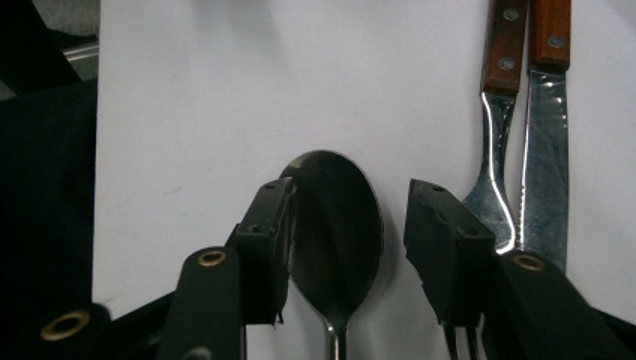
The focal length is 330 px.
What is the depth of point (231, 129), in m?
0.133
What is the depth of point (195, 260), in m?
0.065
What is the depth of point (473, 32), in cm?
14.6
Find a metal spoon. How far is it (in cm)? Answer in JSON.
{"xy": [336, 248], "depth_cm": 8.6}
